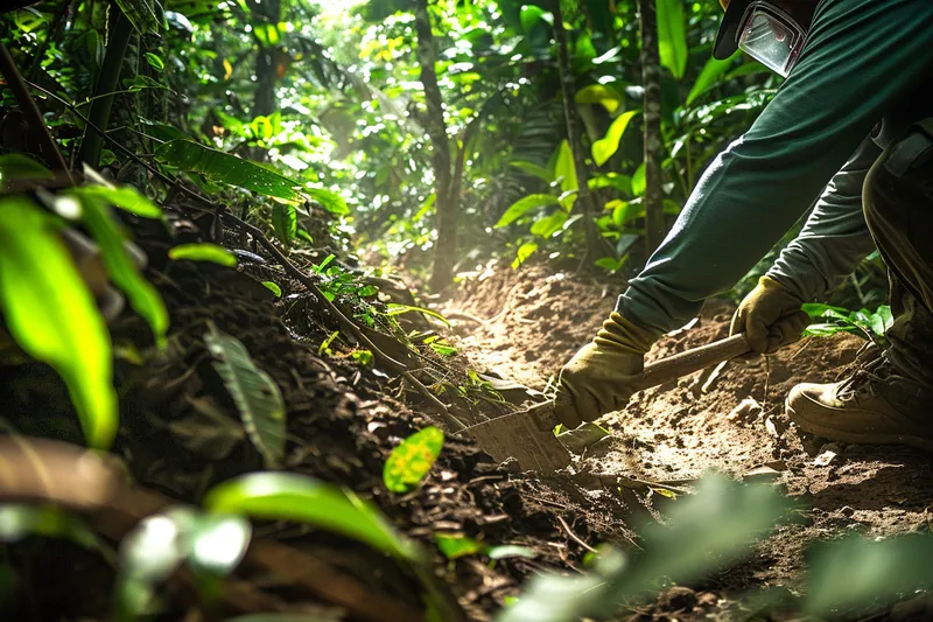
direct distance the wooden tool handle near <692, 361>–the metal blade in dirt near <524, 439>:
0.32 meters
the wooden tool handle_width:
0.04 meters
the metal blade in dirt aperture needed:
0.10 meters
the work glove near <602, 372> span across:
0.12 meters
